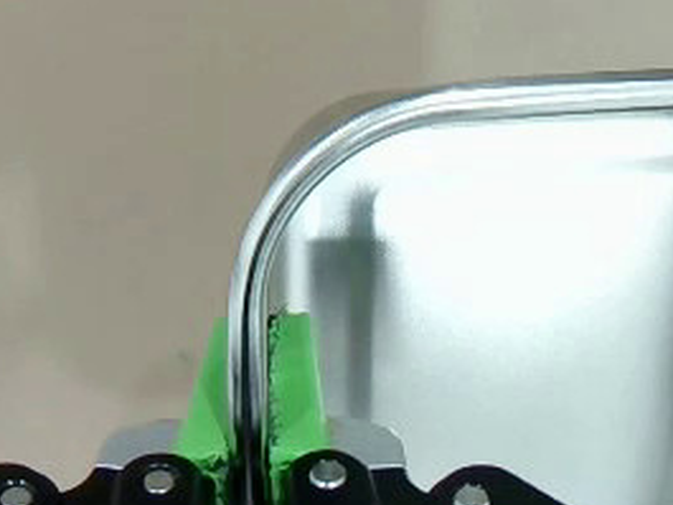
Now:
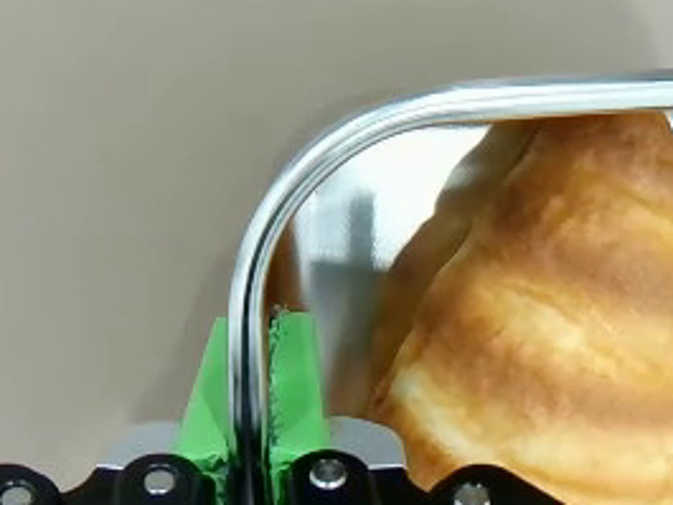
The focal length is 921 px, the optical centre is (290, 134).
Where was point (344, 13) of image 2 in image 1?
out of view
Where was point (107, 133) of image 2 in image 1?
[165, 18]
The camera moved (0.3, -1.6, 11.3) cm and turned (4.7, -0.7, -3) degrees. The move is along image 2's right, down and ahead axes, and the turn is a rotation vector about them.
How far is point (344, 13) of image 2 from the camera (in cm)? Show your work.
Same point in image 1: out of view, so can't triangulate
Estimated depth ≈ 20.9 cm
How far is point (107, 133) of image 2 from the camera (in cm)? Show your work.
Same point in image 1: (165, 18)
Lens distortion: small
With the camera's turn undone = (165, 18) rotated by (-4.7, 0.7, 3) degrees = (182, 88)
Parallax in x = 182 − 107 = 75 px
Pixels from centre = 182 − 290 = -108 px
Depth = (focal length × move right − pixels from centre × move ahead) / parallax = (921 × 0.3 − (-108) × 11.3) / 75 = (276.3 − (-1220.4)) / 75 = 1496.7 / 75 = 20.0 cm
